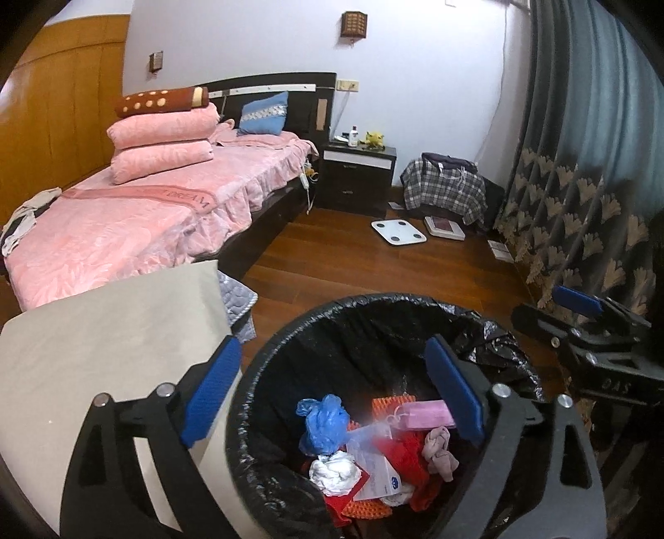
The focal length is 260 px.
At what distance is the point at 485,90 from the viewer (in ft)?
4.28

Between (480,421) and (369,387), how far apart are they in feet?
1.00

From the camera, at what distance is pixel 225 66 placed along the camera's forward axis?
5.162ft

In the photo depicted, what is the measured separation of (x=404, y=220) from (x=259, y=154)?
106.4cm

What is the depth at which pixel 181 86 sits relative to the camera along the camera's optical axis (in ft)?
5.59

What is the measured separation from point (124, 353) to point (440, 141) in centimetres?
208.8

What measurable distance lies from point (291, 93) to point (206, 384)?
6.972 ft

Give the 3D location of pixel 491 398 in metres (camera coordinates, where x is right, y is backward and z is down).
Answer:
(0.053, -0.066, 0.042)

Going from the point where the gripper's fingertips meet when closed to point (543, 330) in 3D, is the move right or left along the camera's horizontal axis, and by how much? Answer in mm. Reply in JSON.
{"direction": "right", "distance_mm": 117}

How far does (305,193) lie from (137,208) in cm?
113.9

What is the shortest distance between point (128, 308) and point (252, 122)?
1.75 m

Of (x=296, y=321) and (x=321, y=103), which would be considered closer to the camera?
(x=296, y=321)

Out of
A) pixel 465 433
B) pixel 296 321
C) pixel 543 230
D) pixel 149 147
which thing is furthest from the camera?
pixel 543 230

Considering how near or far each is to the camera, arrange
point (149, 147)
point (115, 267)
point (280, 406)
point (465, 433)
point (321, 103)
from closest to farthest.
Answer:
point (465, 433)
point (280, 406)
point (115, 267)
point (149, 147)
point (321, 103)

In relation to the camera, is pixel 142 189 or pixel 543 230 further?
pixel 543 230

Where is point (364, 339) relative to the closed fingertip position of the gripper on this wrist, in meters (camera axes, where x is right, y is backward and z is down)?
(0.041, -0.202, 0.055)

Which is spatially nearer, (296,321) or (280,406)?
(280,406)

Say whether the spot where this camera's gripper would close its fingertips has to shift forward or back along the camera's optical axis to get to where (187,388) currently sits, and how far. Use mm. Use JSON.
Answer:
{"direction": "back", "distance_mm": 58}

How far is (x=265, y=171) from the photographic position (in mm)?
1154

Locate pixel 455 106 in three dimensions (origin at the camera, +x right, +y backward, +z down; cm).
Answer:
(90.4, -145.6, -124.6)

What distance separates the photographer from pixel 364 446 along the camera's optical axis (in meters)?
0.26

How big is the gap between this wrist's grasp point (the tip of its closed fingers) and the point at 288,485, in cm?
14.7

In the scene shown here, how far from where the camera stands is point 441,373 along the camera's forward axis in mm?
94

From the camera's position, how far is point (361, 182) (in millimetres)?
1631

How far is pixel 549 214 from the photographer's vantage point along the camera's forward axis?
1.02 m

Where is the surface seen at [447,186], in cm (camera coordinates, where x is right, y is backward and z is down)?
(79.7, -159.7, -60.3)

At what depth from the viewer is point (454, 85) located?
4.477 feet
